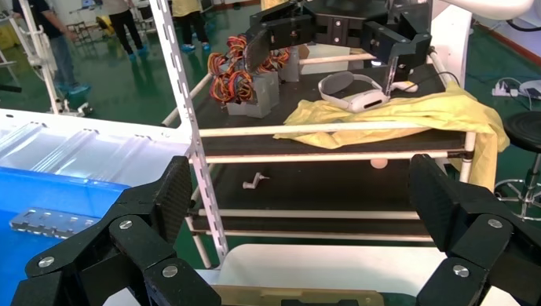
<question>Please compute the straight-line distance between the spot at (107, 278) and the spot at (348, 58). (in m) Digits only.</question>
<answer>1.71</answer>
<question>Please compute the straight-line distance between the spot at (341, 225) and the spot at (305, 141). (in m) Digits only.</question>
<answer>0.41</answer>
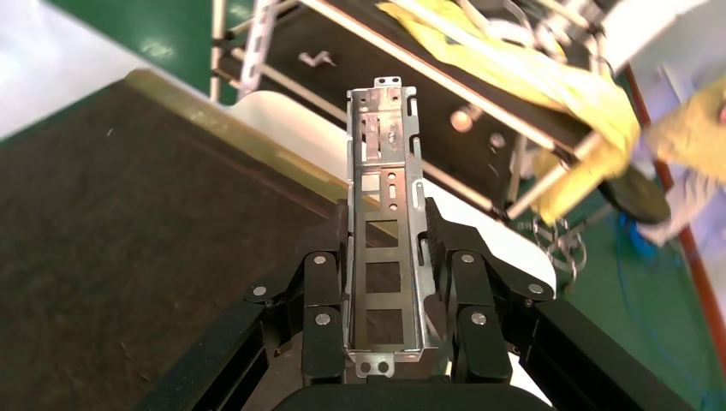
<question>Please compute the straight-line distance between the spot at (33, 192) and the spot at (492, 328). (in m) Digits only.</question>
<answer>0.45</answer>
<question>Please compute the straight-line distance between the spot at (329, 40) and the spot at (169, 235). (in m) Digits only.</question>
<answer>1.20</answer>
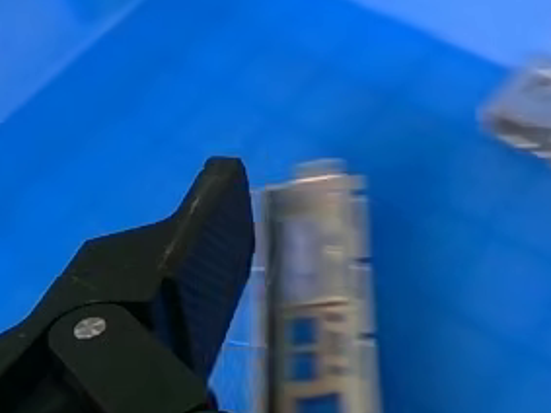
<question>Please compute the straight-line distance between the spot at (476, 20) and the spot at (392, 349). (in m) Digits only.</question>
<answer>0.13</answer>
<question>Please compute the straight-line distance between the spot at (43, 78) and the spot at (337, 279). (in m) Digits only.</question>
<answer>0.18</answer>
